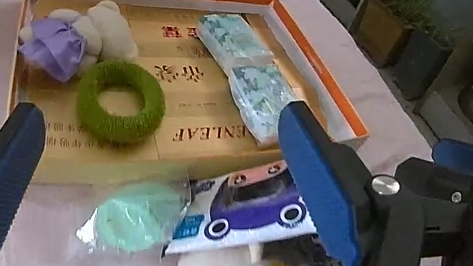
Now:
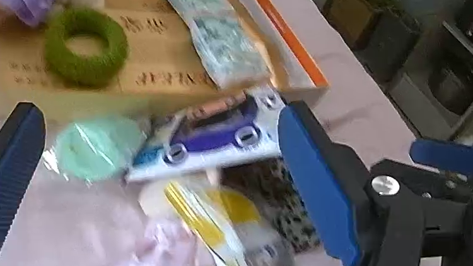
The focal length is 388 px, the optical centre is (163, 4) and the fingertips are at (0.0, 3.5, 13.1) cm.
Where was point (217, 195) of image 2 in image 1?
out of view
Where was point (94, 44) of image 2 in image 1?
[129, 99]
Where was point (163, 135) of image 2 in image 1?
[203, 202]
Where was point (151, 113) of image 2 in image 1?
[190, 177]
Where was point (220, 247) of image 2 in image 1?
out of view
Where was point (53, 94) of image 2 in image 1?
[88, 156]
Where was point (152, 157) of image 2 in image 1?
[192, 229]
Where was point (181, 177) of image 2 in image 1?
[222, 253]
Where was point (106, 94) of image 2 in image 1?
[143, 159]
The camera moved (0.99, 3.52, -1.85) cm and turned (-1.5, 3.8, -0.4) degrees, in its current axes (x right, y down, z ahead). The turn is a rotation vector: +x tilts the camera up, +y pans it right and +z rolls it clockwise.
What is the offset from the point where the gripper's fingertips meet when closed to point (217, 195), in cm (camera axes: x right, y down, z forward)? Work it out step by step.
Match in image 1: out of view, so can't triangulate
Estimated depth ≈ 19.2 cm
Right of the camera ≈ 2.9 cm
Down from the camera ≈ 10.4 cm
From the fingertips = (right, down, depth) − fingertips = (2.9, 10.4, 19.2) − (0.0, 3.5, 13.1) = (2.9, 6.9, 6.1) cm
Between the fingers? no
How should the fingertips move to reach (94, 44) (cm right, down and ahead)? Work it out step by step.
Match in image 1: (129, 99)
Lens distortion: small
Corrected for the turn = (129, 99) rotated by (1.5, -3.8, 0.4) degrees = (103, 89)
Disparity in y = 89 − 44 = 45 px
Pixels from centre = 89 − 4 = 85 px
Depth = (focal length × move down − pixels from centre × move ahead) ÷ disparity = (388 × 3.52 − 85 × (-1.85)) ÷ 45 = (1365.76 − (-157.25)) ÷ 45 = 1523.01 ÷ 45 = 33.8 cm
Right of the camera = (x − centre x) × depth ÷ focal length = (94 − 163) × 33.8 ÷ 388 = -6.0 cm
Down from the camera = (y − centre y) × depth ÷ focal length = (44 − 4) × 33.8 ÷ 388 = 3.5 cm
From the fingertips = (right, down, depth) − fingertips = (-6.0, 3.5, 33.8) − (0.0, 3.5, 13.1) = (-6.0, 0.0, 20.7) cm
Between the fingers? no
